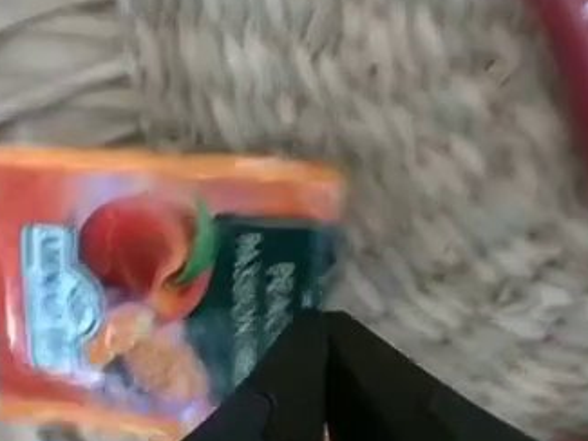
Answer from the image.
### Give the 3D distance separating the surface at <0, 438> and the surface at <212, 56>.
(A) 16.8 centimeters
(B) 24.8 centimeters
(C) 11.4 centimeters
(D) 36.7 centimeters
C

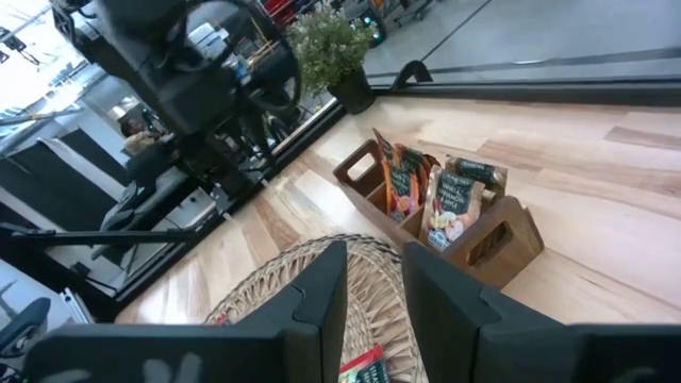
### Give the 3D distance separating the surface at <610, 92> and the surface at <512, 72>.
(A) 444.4 centimeters
(B) 1718.4 centimeters
(C) 226.0 centimeters
(D) 873.9 centimeters
C

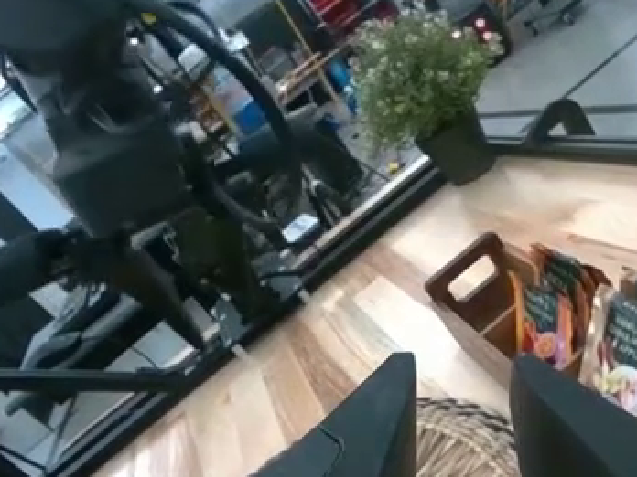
### Give the 3D distance separating the surface at <573, 75> and the surface at <539, 86>.
(A) 13.9 centimeters
(B) 7.1 centimeters
(C) 27.4 centimeters
C

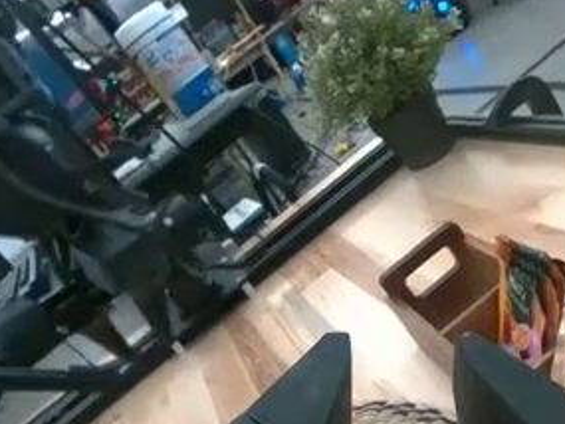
### Give the 3D distance separating the surface at <159, 181> and the surface at <490, 12>.
(A) 1211.8 centimeters
(B) 418.6 centimeters
(C) 712.2 centimeters
(D) 2061.7 centimeters
B

